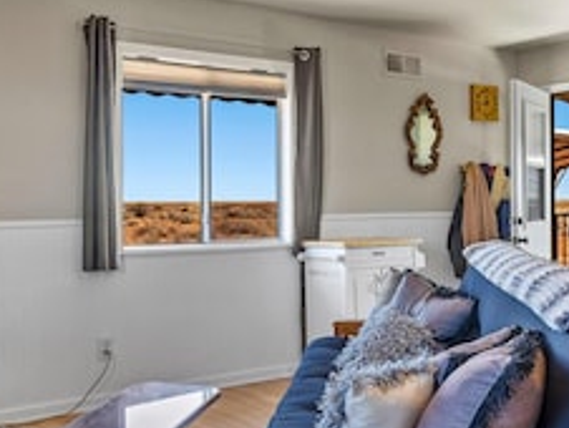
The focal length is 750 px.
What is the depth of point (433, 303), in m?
2.770
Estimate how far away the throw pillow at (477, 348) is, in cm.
182.3
